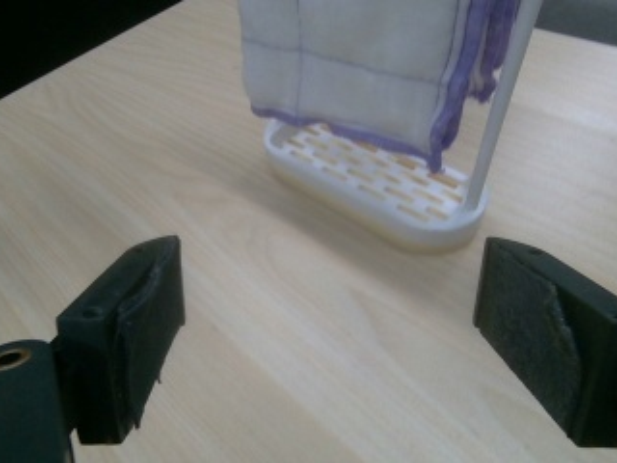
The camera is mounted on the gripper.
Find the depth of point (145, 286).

Its depth is about 7.6 centimetres.

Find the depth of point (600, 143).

Its depth is about 30.9 centimetres.

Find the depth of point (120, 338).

Its depth is about 6.5 centimetres.

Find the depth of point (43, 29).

Its depth is about 86.0 centimetres.

